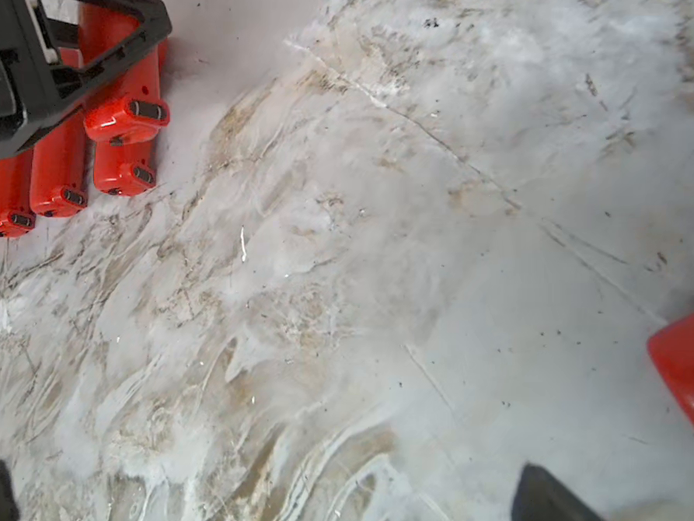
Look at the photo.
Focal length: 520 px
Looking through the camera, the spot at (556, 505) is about 9.3cm away.
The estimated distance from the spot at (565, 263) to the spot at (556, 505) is 13.3cm.
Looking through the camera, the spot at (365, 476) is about 23.3cm away.
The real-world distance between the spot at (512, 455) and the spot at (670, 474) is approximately 4.5cm.
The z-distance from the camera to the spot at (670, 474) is 18.9cm.
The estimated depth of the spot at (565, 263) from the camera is 21.2cm.
